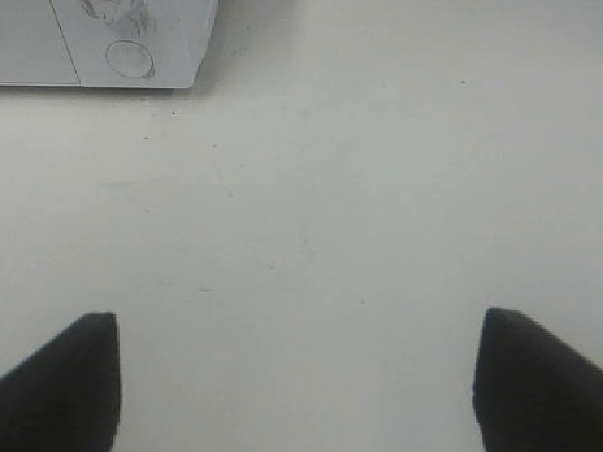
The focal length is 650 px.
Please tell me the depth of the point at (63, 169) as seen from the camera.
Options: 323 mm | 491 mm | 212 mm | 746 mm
491 mm
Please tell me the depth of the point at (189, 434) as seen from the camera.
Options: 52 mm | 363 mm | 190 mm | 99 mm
363 mm
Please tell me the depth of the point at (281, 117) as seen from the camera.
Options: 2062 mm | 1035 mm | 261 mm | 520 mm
520 mm
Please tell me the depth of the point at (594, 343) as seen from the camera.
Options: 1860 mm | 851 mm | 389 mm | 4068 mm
389 mm
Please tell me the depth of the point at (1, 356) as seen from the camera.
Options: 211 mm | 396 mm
396 mm
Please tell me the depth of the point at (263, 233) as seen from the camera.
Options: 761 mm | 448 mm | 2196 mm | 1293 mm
448 mm
